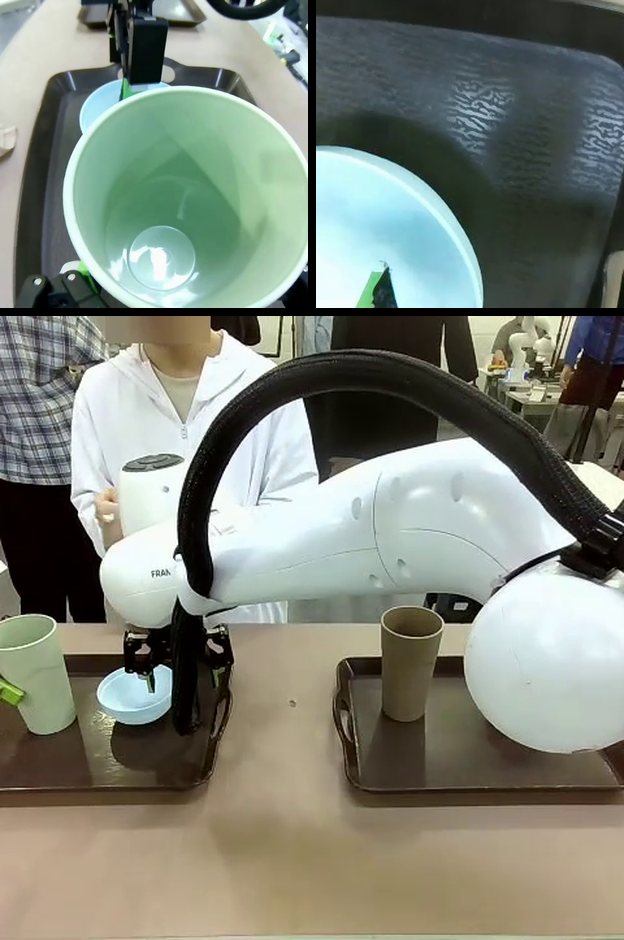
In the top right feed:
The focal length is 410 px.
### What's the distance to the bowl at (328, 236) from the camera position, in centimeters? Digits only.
15.4

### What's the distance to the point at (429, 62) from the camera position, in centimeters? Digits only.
17.7

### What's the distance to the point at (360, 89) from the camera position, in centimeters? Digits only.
18.5

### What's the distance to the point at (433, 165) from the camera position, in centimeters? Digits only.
18.9

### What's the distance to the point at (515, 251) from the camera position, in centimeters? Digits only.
19.4

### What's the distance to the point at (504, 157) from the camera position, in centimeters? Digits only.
18.3

